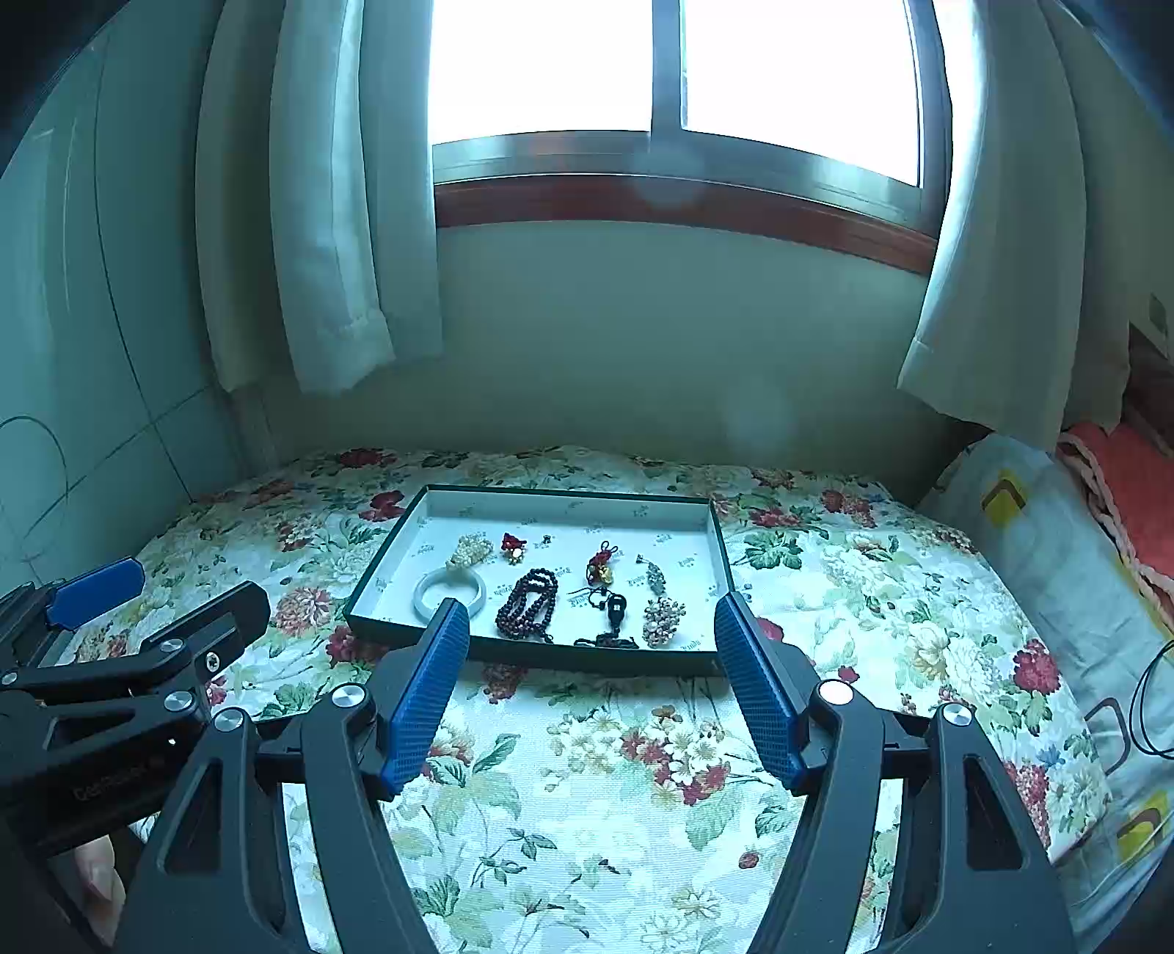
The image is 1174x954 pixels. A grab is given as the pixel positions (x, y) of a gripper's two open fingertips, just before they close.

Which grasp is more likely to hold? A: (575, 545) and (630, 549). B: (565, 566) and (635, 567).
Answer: B

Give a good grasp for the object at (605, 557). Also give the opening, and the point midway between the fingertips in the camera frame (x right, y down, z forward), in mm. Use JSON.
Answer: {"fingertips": [[578, 565], [624, 568]], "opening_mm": 46, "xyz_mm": [9, 75, 442]}

